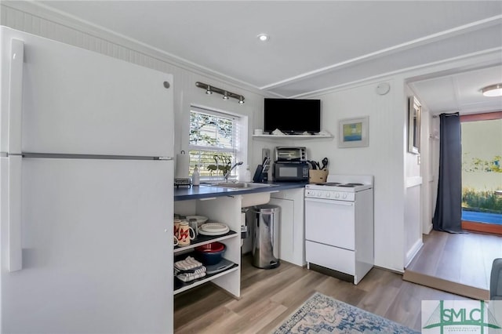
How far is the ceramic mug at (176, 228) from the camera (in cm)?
168.7
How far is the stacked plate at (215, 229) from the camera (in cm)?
196.7
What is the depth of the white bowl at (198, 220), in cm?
211.9
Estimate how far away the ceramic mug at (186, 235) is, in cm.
168.8
